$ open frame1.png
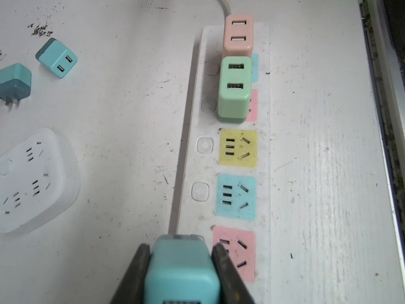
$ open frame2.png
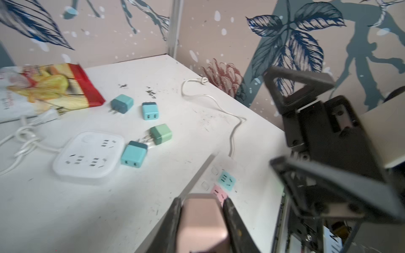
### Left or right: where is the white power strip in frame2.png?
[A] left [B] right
[A]

